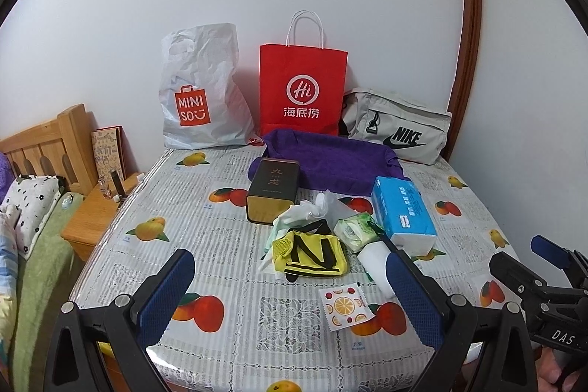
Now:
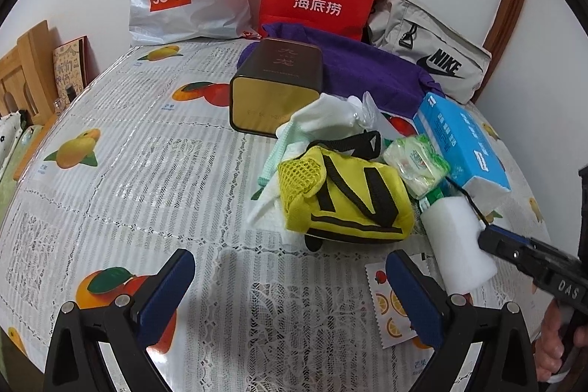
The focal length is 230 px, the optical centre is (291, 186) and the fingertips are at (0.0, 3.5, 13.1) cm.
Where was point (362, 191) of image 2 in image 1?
[317, 251]
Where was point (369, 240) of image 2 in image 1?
[321, 275]
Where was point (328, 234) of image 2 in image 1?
[296, 272]
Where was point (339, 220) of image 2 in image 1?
[301, 266]
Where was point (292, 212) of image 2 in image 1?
[277, 263]
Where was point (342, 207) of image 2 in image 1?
[303, 260]
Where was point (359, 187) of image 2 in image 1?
[315, 249]
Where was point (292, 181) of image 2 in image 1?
[277, 249]
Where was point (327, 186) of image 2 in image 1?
[297, 250]
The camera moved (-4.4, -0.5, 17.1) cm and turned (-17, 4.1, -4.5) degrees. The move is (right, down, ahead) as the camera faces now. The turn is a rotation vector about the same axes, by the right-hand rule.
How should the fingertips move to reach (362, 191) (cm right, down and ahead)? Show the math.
In image 1: (317, 251)
Lens distortion: small
Corrected for the turn = (317, 251) rotated by (17, -4.1, 4.5) degrees = (297, 182)
Parallax in x = 297 − 362 = -65 px
Pixels from centre = 297 − 291 = 6 px
Depth = (focal length × move right − pixels from centre × move ahead) / parallax = (230 × (-4.4) − 6 × 17.1) / (-65) = (-1012 − 102.6) / (-65) = -1114.6 / (-65) = 17.1 cm
Right of the camera ≈ 5.5 cm
Down from the camera ≈ 0.4 cm
Offset = (right, down, depth) − fingertips = (5.5, 0.4, 17.1) − (0.0, 3.5, 13.1) = (5.5, -3.1, 4.0) cm
Between the fingers? no
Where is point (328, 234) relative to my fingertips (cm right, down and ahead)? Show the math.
In image 1: (296, 272)
Lens distortion: small
Corrected for the turn = (296, 272) rotated by (17, -4.1, 4.5) degrees = (276, 200)
Parallax in x = 276 − 328 = -52 px
Pixels from centre = 276 − 291 = -15 px
Depth = (focal length × move right − pixels from centre × move ahead) / parallax = (230 × (-4.4) − (-15) × 17.1) / (-52) = (-1012 − (-256.5)) / (-52) = -755.5 / (-52) = 14.5 cm
Right of the camera ≈ 2.4 cm
Down from the camera ≈ 3.2 cm
Offset = (right, down, depth) − fingertips = (2.4, 3.2, 14.5) − (0.0, 3.5, 13.1) = (2.4, -0.3, 1.4) cm
Between the fingers? maybe
